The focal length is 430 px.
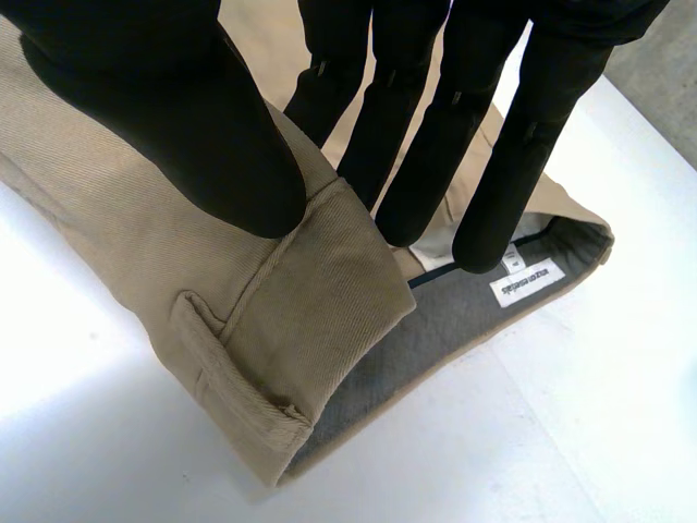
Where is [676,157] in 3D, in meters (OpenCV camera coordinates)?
(0.447, -0.135, 0.572)

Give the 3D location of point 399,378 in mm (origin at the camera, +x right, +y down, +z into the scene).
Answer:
(26, 58, 205)

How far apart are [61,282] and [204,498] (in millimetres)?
100

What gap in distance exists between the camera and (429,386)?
210mm

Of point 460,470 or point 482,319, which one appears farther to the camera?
point 482,319

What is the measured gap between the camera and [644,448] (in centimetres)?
25.0

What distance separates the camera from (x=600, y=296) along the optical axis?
31.2 cm

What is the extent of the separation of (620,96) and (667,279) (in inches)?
14.52

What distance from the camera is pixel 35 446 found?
142 mm

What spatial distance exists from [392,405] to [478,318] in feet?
0.258

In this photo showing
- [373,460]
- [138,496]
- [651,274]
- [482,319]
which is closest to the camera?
[138,496]

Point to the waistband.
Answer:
(316, 293)

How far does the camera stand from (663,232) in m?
0.422

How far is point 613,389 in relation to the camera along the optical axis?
26.5 cm

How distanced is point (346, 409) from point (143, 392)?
8.3cm

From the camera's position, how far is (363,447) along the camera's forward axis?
0.183 m

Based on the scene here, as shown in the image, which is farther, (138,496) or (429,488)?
(429,488)

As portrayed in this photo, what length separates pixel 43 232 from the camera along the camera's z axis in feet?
0.581
